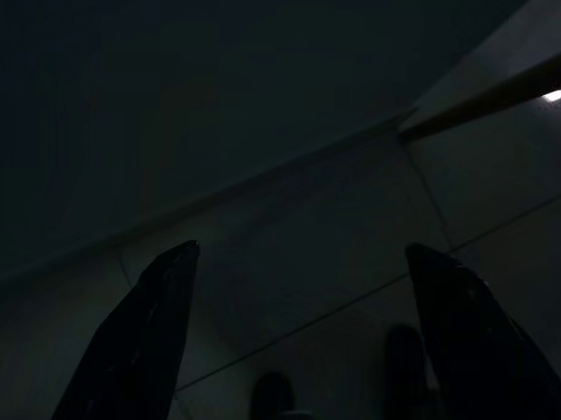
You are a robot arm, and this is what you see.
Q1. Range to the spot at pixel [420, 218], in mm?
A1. Roughly 704 mm.

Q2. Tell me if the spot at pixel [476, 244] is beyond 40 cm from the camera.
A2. Yes

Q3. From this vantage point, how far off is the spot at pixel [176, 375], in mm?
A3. I'd estimate 87 mm.

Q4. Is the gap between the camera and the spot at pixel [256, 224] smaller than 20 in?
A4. No

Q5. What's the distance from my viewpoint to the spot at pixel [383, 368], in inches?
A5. Roughly 25.5 in from the viewpoint.

